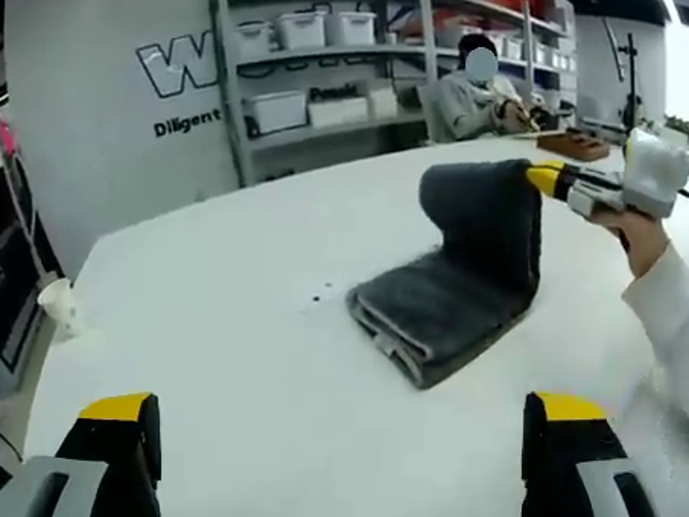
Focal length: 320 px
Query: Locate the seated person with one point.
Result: (470, 98)
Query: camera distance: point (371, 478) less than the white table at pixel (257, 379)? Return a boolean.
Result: True
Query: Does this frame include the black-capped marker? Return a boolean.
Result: False
